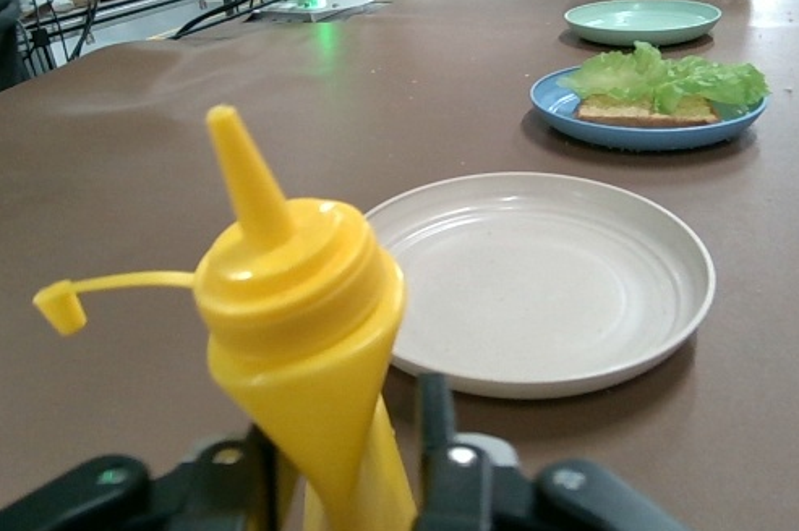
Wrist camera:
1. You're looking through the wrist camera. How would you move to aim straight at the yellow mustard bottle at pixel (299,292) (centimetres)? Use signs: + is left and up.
0.8, 4.7
